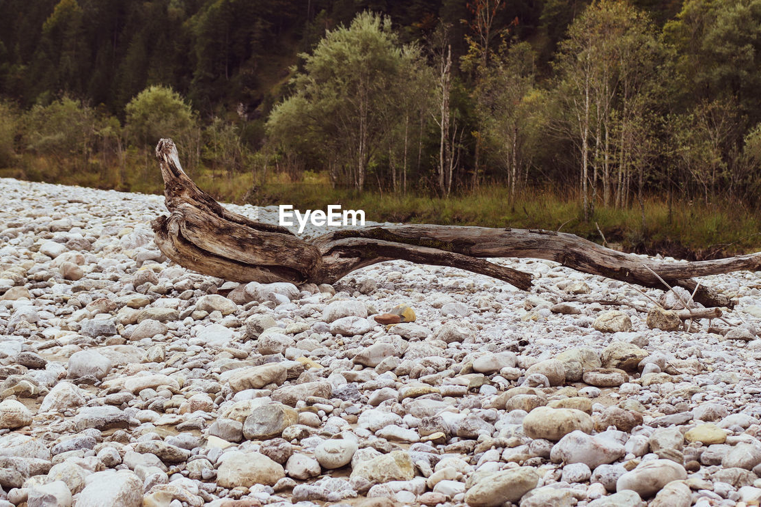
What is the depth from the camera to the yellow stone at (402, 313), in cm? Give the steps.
Edges: (388, 312), (415, 312)
Physical size across the view: about 21.9 cm
Apparent size = 415 - 388 = 27 px
Focal length: about 620 px
Depth = focal length * physical size / apparent size = 620 * 21.9 / 27 = 502.9 cm
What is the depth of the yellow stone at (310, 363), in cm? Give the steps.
Edges: (296, 360), (324, 367)
Physical size across the view: about 19.2 cm
Apparent size = sqrt((324 - 296)^2 + (367 - 360)^2) = 29 px
Depth = focal length * physical size / apparent size = 620 * 19.2 / 29 = 410.5 cm
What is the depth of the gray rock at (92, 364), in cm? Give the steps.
Edges: (68, 363), (112, 365)
Physical size across the view: about 28.2 cm
Apparent size = sqrt((112 - 68)^2 + (365 - 363)^2) = 44 px
Depth = focal length * physical size / apparent size = 620 * 28.2 / 44 = 397.4 cm
